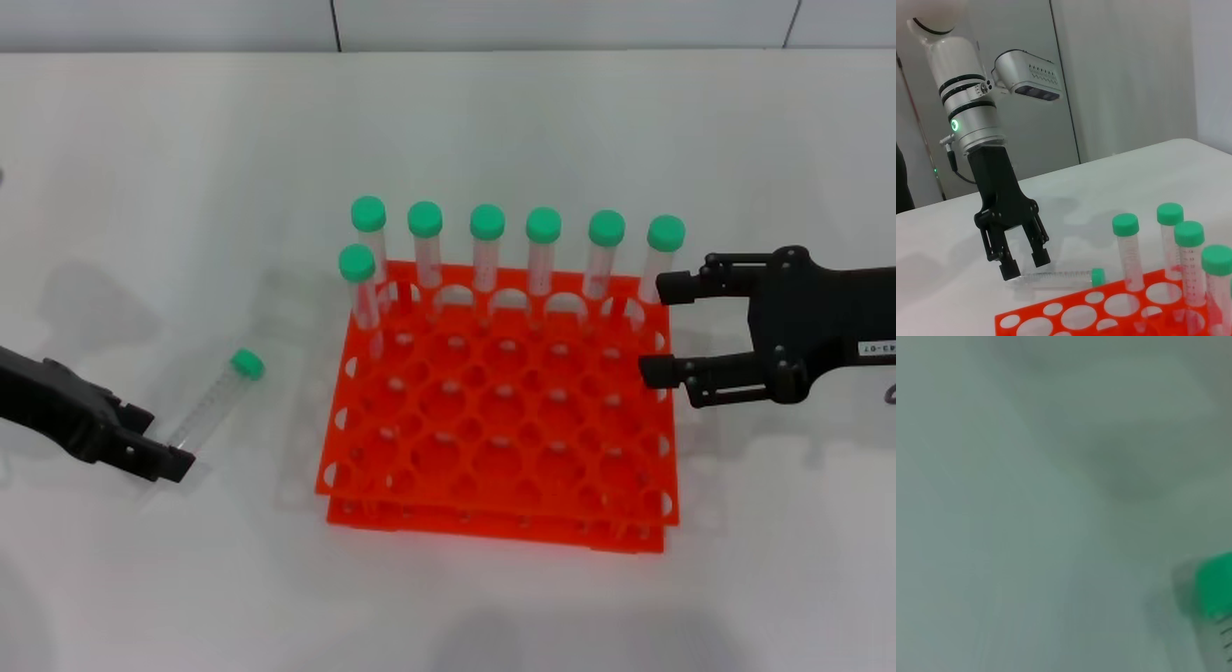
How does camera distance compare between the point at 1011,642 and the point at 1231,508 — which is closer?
the point at 1011,642

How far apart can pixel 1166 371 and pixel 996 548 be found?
0.069 metres

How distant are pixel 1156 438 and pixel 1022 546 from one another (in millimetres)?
47

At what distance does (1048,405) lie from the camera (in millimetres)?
225

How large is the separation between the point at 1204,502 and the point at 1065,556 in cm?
4.0

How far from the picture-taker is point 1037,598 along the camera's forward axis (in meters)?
0.205

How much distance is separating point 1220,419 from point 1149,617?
5.9 cm

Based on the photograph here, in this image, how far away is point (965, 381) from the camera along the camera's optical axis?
22.1 centimetres

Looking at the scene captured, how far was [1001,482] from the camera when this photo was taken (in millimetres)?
213

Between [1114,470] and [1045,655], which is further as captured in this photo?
[1114,470]

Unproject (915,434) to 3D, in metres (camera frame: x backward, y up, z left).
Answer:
(-0.211, 0.015, 0.033)

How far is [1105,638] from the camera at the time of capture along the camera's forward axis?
0.676 ft

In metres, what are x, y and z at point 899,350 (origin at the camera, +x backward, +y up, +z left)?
(-0.218, 0.035, 0.037)

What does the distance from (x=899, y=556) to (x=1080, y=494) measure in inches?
1.74

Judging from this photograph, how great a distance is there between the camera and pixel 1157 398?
236 millimetres

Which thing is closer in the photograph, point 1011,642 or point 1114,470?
point 1011,642

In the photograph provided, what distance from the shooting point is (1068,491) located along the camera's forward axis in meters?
0.218

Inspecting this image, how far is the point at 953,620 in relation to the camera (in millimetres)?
198

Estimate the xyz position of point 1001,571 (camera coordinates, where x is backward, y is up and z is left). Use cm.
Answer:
(-20.5, -1.5, 1.4)

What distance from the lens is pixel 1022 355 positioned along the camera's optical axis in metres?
0.229

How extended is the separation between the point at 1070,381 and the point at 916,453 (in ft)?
0.144
